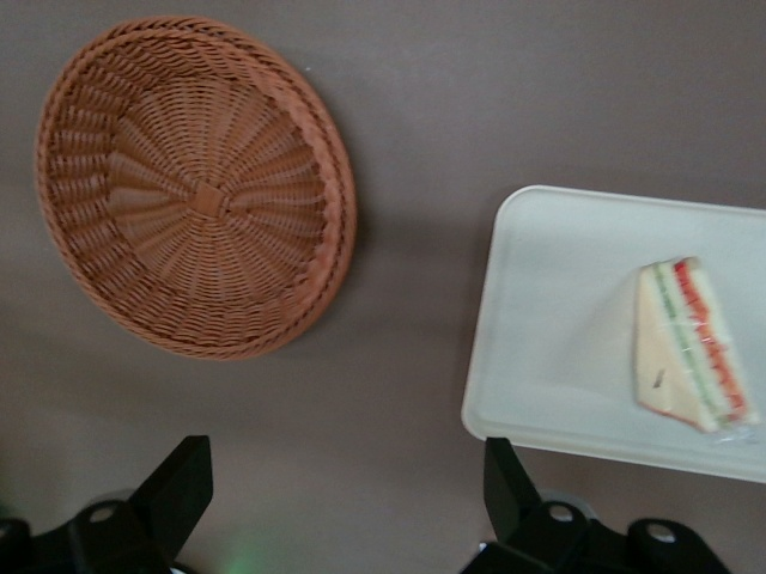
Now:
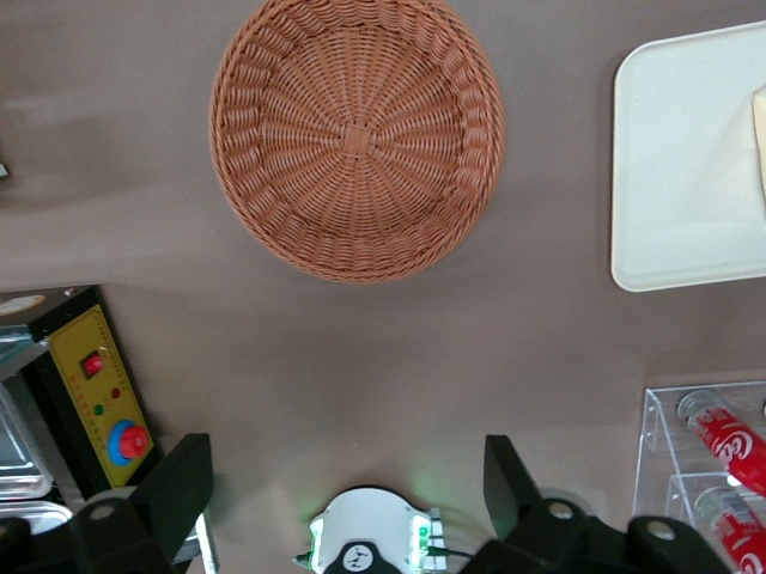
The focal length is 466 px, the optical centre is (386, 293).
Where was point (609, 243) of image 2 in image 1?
[468, 380]
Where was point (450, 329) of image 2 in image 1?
[284, 422]
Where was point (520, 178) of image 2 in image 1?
[382, 286]
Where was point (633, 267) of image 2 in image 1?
[488, 412]
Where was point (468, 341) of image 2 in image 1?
[301, 440]
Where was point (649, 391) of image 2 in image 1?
hidden
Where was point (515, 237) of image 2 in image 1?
[368, 346]
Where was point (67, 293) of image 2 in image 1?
out of view
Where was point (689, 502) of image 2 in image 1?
out of view
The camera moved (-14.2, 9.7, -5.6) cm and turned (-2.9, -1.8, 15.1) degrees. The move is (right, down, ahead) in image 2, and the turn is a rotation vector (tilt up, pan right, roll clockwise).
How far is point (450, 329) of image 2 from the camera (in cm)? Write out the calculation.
Match in image 1: (284, 422)
Lens distortion: small
With the camera's turn undone = (284, 422) rotated by (2.9, 1.8, -15.1) degrees = (334, 416)
Shift in x = 334 - 450 = -116 px
Pixels from centre = 334 - 386 = -52 px
Depth = (focal length × move right - pixels from centre × move ahead) / shift = (466 × (-14.2) - (-52) × (-5.6)) / (-116) = (-6617.2 - 291.2) / (-116) = -6908.4 / (-116) = 59.6 cm
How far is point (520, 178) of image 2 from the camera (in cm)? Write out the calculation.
Match in image 1: (382, 286)
Lens distortion: small
With the camera's turn undone = (382, 286) rotated by (2.9, 1.8, -15.1) degrees = (392, 262)
Shift in x = 392 - 520 = -128 px
Pixels from centre = 392 - 386 = 6 px
Depth = (focal length × move right - pixels from centre × move ahead) / shift = (466 × (-14.2) - 6 × (-5.6)) / (-128) = (-6617.2 - (-33.6)) / (-128) = -6583.6 / (-128) = 51.4 cm
